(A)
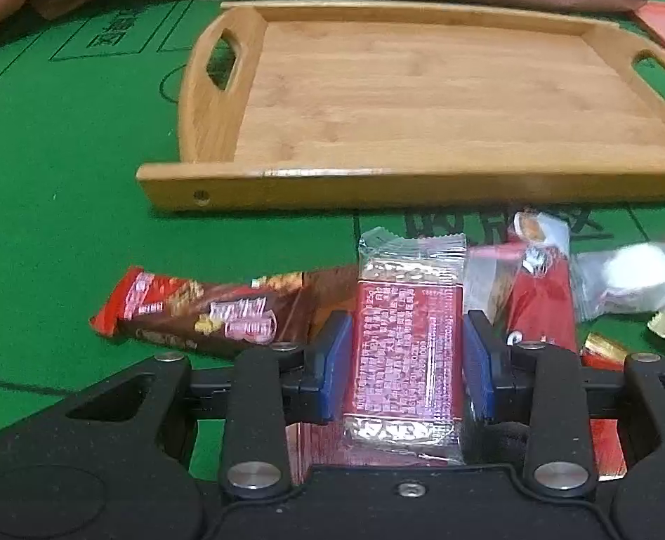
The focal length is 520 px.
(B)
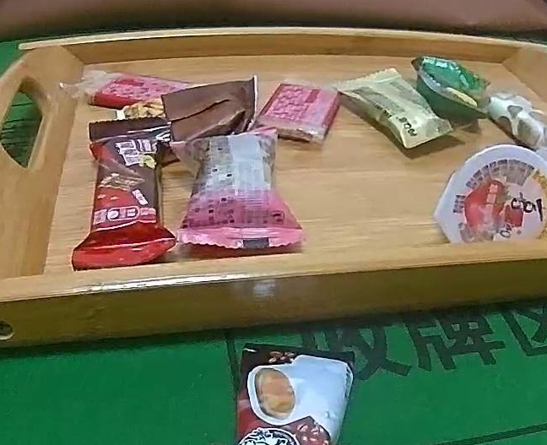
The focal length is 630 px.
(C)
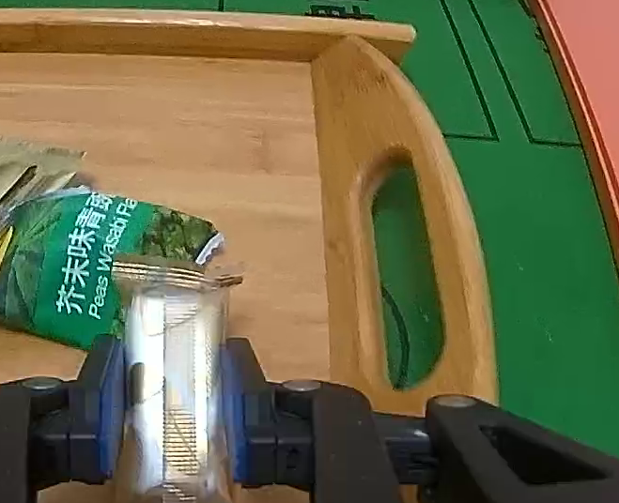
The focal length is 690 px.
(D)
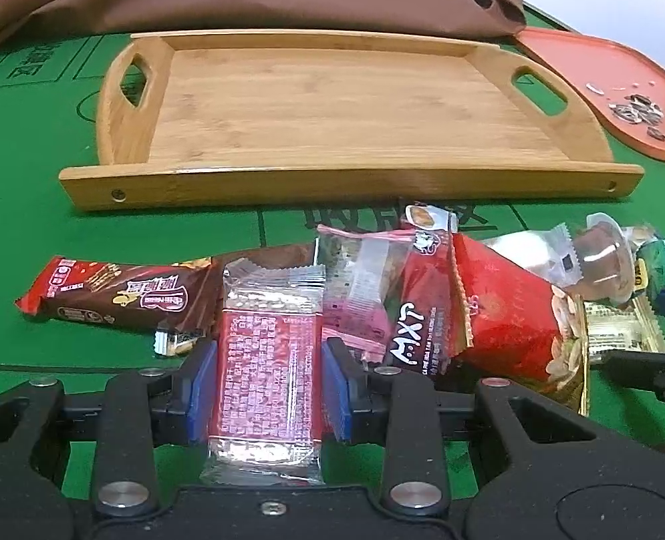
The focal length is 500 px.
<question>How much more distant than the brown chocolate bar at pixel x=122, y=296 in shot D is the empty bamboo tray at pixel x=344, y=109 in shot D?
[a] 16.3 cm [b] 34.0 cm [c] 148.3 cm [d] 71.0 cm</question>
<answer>a</answer>
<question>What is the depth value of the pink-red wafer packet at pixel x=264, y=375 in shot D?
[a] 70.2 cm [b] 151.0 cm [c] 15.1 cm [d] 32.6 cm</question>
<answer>c</answer>
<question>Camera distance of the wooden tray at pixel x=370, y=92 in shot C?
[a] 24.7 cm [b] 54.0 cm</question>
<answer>a</answer>
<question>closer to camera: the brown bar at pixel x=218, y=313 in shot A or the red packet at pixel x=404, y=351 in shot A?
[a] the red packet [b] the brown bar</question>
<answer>a</answer>
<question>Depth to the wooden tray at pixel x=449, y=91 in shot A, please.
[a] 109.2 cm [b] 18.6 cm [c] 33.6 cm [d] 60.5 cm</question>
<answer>c</answer>
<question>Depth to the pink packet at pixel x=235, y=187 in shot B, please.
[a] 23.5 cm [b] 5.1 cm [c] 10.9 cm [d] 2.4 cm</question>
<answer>a</answer>
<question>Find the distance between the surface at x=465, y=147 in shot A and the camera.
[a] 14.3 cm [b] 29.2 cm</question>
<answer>b</answer>
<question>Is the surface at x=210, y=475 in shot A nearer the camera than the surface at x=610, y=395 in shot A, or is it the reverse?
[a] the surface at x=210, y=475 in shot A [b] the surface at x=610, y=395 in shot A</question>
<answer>b</answer>
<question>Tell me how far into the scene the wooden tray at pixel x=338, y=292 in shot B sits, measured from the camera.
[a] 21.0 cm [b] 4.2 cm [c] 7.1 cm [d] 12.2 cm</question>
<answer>a</answer>
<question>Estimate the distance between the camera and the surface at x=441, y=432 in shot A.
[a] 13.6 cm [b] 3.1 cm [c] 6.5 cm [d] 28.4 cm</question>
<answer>a</answer>
